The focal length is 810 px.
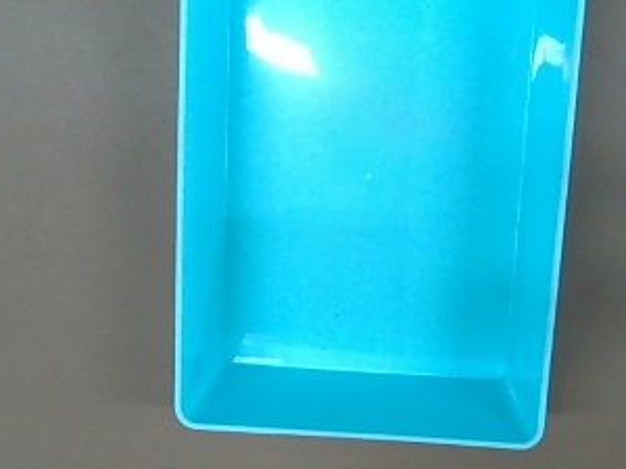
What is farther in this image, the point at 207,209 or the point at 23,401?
the point at 23,401

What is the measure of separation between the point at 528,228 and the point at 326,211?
0.148 m

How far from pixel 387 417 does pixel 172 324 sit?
18.4 centimetres

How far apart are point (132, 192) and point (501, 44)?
0.958 feet

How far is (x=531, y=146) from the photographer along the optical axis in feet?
1.862

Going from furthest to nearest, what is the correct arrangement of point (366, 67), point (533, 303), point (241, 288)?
1. point (241, 288)
2. point (366, 67)
3. point (533, 303)

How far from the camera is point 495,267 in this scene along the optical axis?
0.601 m

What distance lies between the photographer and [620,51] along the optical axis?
56.6 cm

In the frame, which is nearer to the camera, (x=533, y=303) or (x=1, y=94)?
(x=533, y=303)

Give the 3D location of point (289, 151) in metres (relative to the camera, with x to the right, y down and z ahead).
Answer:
(-0.017, -0.062, 0.598)

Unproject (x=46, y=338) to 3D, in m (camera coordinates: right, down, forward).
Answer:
(-0.205, 0.081, 0.637)

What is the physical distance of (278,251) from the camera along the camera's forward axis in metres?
0.612

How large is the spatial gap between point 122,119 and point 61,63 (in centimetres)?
5.9

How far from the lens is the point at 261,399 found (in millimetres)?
578

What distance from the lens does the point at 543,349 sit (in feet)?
1.689

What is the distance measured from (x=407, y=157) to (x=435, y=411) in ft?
0.602

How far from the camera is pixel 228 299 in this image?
2.037 feet

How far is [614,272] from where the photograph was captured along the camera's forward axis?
59.5 cm

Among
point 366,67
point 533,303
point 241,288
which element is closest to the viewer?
point 533,303

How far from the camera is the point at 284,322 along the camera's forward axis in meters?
0.623

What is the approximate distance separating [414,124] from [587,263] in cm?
16.7

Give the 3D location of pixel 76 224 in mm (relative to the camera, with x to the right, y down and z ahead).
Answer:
(-178, -8, 619)

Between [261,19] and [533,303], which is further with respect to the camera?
[261,19]
